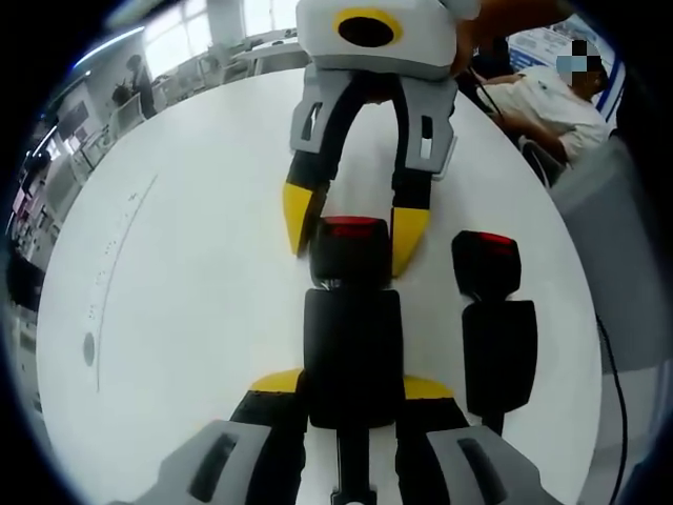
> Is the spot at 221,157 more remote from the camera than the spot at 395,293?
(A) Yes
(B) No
(A) Yes
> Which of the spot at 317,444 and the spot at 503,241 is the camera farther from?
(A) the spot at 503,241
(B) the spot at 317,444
(A) the spot at 503,241
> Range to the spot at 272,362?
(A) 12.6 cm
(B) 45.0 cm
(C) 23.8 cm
(A) 12.6 cm
